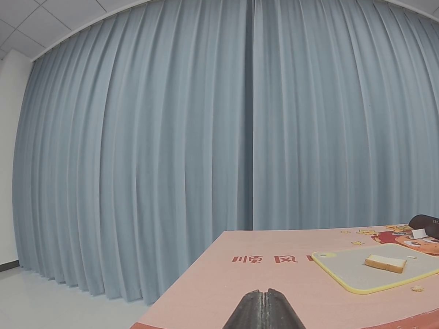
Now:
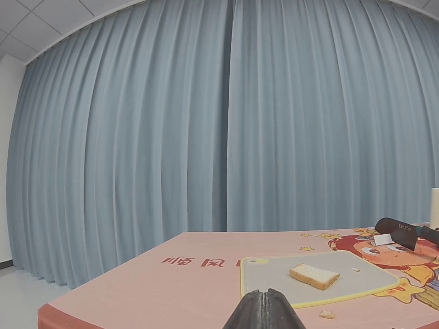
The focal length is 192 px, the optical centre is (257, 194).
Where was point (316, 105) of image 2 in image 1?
[337, 107]
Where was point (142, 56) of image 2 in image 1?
[161, 53]
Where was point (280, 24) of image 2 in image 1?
[300, 26]
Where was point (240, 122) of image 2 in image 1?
[265, 122]
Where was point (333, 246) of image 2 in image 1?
[379, 241]
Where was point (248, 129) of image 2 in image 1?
[273, 129]
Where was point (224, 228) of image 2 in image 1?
[249, 226]
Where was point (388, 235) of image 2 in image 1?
[423, 230]
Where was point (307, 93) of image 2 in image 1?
[328, 95]
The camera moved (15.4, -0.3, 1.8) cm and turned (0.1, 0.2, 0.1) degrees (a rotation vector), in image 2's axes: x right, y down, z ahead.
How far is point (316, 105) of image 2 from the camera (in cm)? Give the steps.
In image 1: (337, 107)
Lens distortion: too large to triangulate
Depth ≈ 120.3 cm
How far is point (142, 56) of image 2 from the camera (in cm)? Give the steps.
In image 1: (161, 53)
Lens distortion: too large to triangulate
Depth ≈ 120.1 cm
